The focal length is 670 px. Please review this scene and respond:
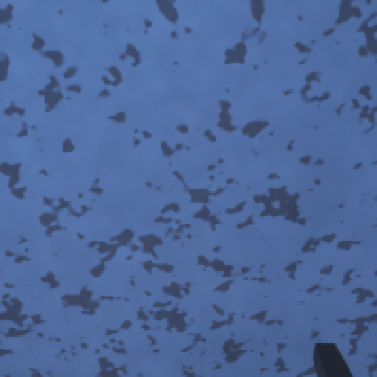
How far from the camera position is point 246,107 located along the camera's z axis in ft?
0.435

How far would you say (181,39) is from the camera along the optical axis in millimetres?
122

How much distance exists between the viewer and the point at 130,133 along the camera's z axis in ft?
0.436

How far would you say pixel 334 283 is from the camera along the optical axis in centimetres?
16.5

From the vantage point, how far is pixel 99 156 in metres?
0.135
